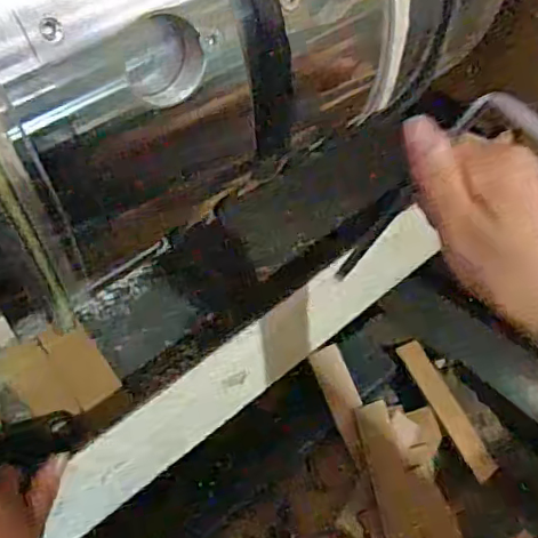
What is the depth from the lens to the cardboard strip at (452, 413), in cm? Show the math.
Edges: (405, 342), (490, 479)
Physical span across the view ≈ 21.2 cm
Apparent span = √((490 − 405)² + (479 − 342)²) = 161 px
Focal length ≈ 640 px
Depth = focal length × physical span ÷ apparent span = 640 × 21.2 ÷ 161 = 84.3 cm
